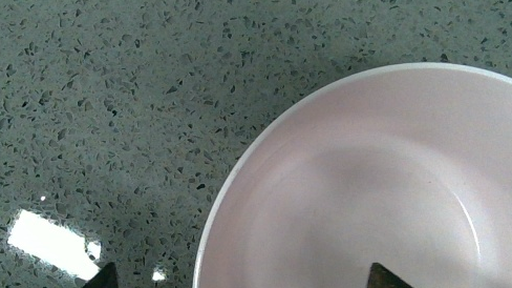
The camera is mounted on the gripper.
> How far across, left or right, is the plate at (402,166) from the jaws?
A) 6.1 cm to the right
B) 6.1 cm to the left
A
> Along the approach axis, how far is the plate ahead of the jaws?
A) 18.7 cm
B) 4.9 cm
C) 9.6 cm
B
